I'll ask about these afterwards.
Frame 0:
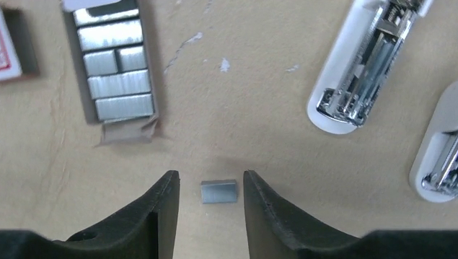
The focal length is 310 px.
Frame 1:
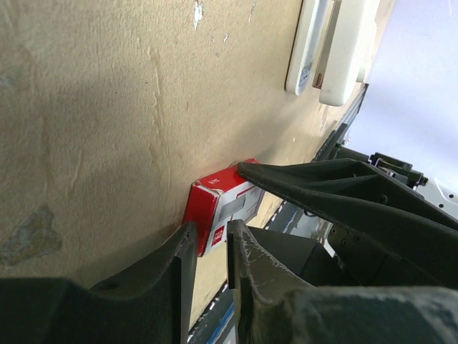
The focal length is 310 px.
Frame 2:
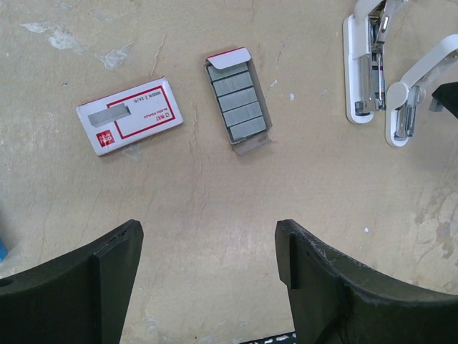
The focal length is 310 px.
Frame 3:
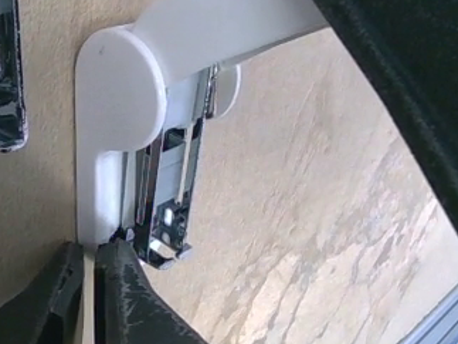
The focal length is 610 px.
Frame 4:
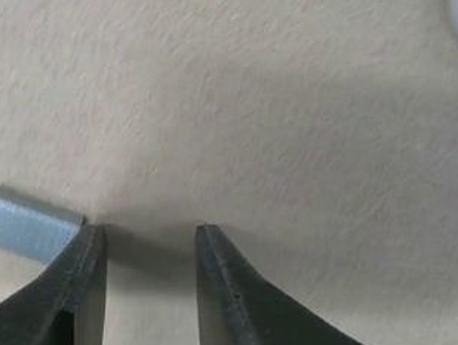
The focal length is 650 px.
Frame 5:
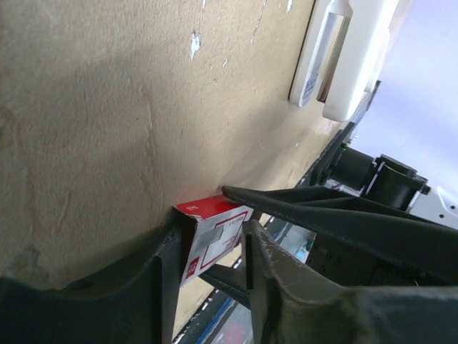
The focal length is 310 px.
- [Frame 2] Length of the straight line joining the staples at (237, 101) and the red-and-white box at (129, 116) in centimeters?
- Just about 9 cm.
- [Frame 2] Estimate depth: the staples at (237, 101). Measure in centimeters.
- That's 26 cm.
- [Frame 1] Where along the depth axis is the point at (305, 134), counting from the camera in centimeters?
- I'd say 34 cm.
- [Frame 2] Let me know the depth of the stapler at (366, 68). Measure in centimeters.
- Close to 29 cm.
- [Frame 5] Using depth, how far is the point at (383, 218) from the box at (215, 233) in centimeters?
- The distance is about 8 cm.
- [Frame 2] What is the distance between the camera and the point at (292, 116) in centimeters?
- Close to 29 cm.
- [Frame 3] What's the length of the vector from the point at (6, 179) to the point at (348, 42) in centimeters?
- They're about 8 cm apart.
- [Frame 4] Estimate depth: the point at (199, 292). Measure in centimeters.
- The depth is 14 cm.
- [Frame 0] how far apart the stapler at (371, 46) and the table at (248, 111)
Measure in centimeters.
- ~7 cm
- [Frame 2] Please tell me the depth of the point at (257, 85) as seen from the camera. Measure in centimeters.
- It's roughly 27 cm from the lens.
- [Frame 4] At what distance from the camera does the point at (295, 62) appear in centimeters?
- I'd estimate 14 cm.
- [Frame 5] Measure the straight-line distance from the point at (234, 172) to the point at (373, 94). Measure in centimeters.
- 67 cm or so.
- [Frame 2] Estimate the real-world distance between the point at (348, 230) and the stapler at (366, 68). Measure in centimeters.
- About 16 cm apart.
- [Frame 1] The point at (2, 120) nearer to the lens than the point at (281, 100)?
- Yep
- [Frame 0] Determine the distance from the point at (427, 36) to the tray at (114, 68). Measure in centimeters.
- Around 16 cm.
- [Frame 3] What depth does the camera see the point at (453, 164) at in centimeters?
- That's 8 cm.
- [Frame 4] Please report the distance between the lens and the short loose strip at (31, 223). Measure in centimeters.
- Approximately 14 cm.
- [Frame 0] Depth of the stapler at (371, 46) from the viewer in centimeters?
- Somewhere near 15 cm.
